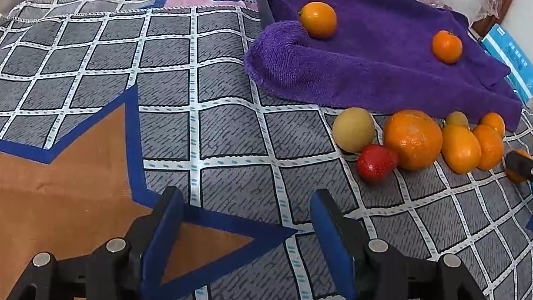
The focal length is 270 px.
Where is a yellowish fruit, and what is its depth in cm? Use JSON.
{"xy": [354, 126], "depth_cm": 14.1}
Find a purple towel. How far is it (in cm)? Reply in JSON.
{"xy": [378, 63], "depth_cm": 15.7}
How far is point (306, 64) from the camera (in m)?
0.15
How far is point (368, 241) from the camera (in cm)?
7.4
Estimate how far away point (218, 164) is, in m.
0.13
